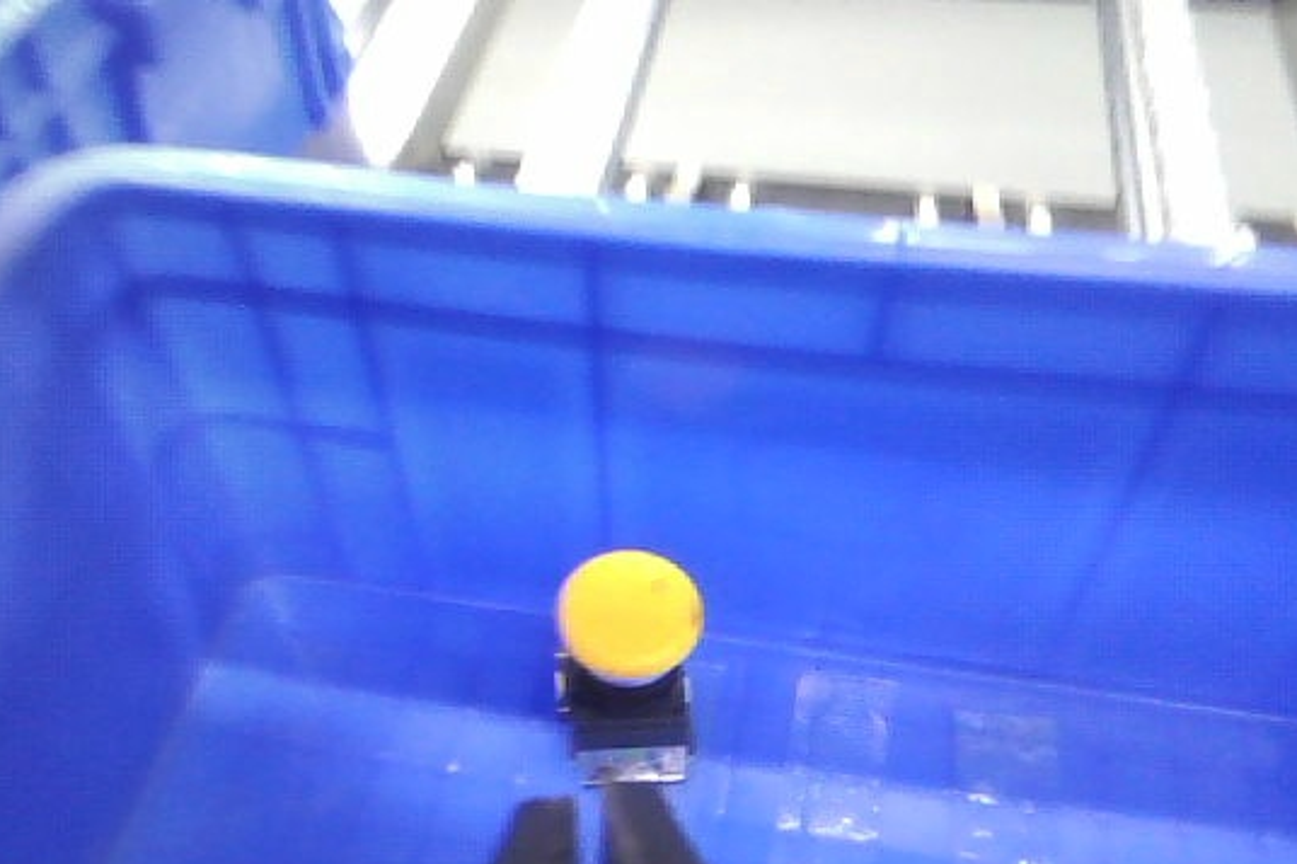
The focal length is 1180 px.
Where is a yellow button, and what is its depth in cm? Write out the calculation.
Position in the image: (630, 606)
Edge pixels: (557, 615), (702, 615)
Span in pixels = 702 - 557 = 145 px
Physical span ≈ 3.6 cm
Distance = focal length × physical span / span in pixels = 1180 × 3.6 / 145 = 29.3 cm
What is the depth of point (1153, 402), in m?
0.272
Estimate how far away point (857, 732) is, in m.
0.354
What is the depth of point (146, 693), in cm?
35.0
